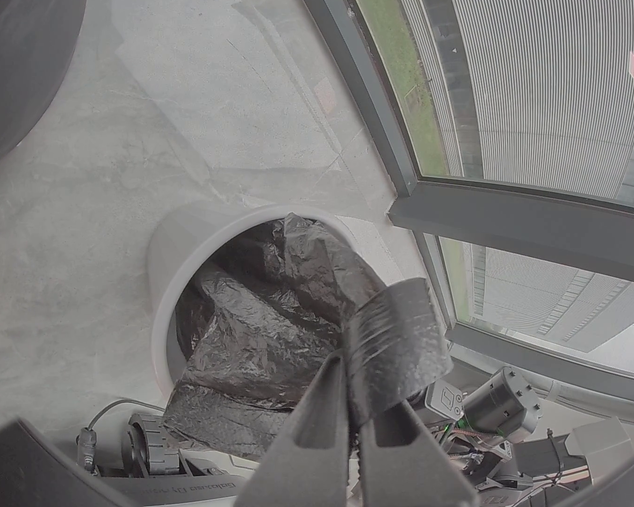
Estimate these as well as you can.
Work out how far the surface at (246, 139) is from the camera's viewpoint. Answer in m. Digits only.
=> 0.372
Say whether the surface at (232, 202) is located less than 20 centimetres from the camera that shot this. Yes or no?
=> no
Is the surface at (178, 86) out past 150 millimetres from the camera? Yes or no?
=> yes
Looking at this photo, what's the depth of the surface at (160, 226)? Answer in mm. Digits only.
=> 315
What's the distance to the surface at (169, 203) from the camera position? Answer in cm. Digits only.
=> 32.4
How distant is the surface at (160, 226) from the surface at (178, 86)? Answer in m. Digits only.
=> 0.200
